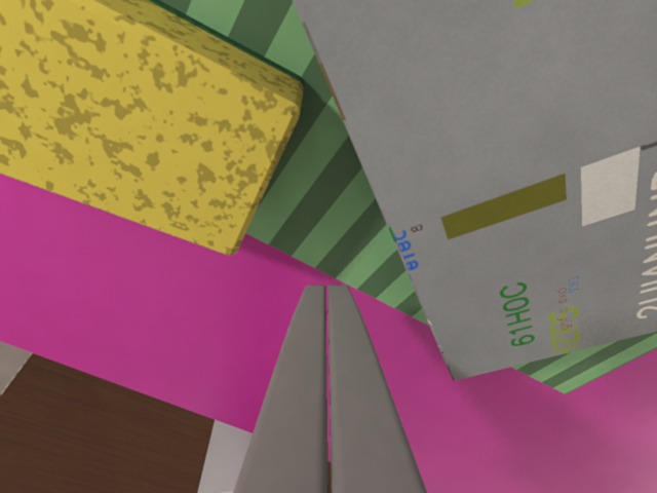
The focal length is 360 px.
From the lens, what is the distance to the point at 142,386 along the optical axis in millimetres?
238

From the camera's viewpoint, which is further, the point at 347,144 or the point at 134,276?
the point at 134,276

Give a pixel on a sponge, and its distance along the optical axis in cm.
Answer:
(142, 114), 9.8 cm

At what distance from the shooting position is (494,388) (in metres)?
0.245

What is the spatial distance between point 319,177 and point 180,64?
6.8 centimetres

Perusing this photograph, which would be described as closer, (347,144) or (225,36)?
(225,36)

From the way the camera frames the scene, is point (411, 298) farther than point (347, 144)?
Yes

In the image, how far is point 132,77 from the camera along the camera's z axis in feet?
0.303

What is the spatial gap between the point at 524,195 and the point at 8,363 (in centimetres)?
136.1

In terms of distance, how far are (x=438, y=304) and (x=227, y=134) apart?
0.087 meters

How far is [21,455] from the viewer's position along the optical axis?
2034 millimetres

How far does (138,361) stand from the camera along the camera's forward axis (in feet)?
0.725

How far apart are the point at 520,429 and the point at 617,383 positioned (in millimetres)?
77

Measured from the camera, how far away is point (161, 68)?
9.1 cm

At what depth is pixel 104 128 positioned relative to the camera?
0.329ft

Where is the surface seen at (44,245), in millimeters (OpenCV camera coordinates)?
(-130, 0, 167)

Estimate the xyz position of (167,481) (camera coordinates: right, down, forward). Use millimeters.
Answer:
(-1004, 1466, 2278)

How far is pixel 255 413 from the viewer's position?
0.855ft
